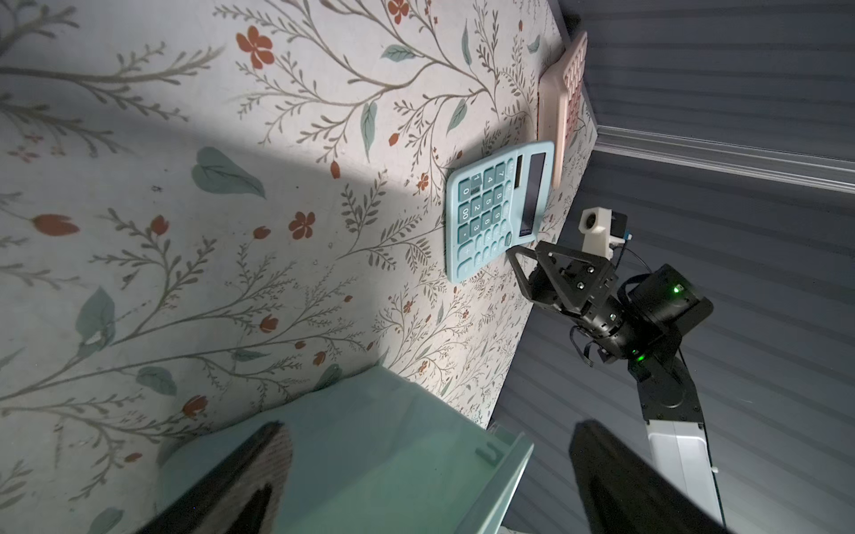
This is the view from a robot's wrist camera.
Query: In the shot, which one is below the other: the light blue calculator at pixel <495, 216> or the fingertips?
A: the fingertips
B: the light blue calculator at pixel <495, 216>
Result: A
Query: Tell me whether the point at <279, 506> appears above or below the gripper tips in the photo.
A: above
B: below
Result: B
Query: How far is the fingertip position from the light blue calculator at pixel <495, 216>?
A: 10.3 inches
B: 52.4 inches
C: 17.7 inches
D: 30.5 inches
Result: A
